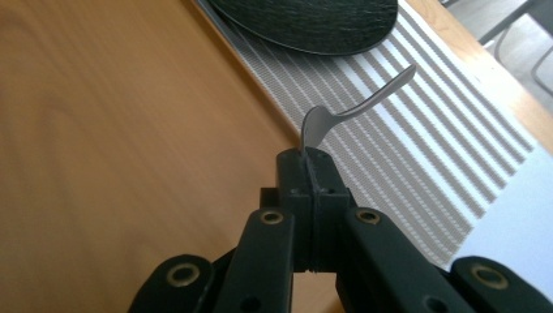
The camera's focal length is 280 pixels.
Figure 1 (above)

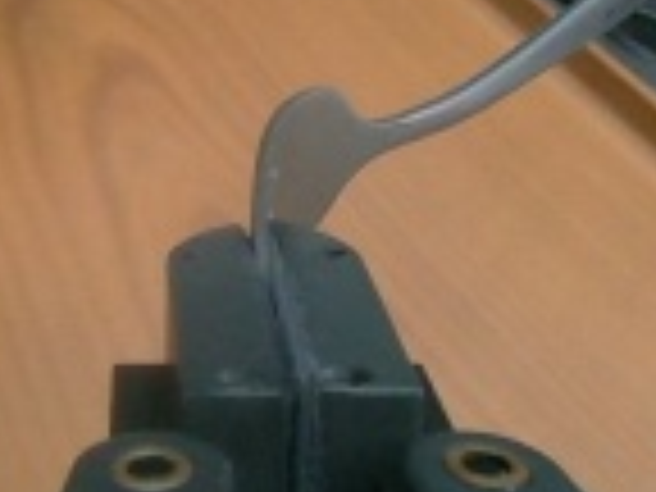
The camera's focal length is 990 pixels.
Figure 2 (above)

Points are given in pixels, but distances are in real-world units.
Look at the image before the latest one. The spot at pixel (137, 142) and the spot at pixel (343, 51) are 175 mm apart.
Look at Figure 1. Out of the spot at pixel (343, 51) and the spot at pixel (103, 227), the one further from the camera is the spot at pixel (343, 51).
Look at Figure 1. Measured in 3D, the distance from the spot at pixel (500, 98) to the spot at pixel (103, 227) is 388 mm.
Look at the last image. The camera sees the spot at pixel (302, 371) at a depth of 86 mm.
